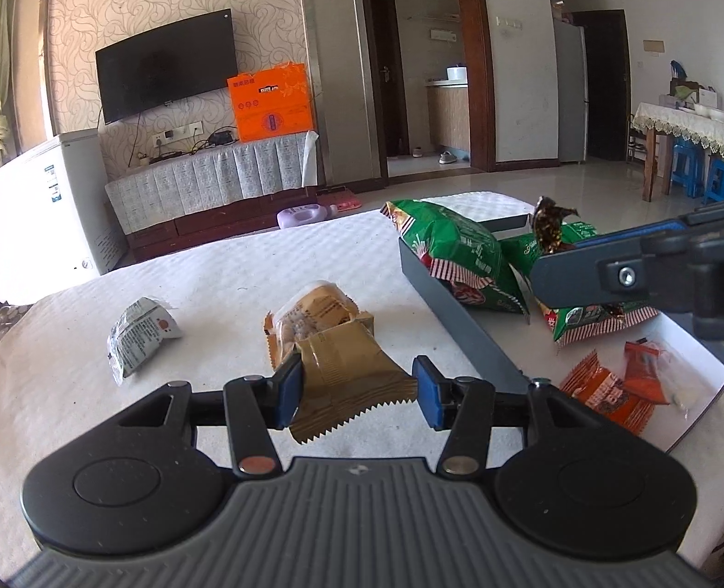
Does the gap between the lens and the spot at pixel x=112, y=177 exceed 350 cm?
no
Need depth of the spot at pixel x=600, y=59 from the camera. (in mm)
2660 mm
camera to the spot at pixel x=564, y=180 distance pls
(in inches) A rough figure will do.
91 in
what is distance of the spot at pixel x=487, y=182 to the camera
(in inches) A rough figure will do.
92 in
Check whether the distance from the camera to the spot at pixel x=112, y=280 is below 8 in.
no
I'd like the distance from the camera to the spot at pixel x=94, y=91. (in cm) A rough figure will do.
139 cm
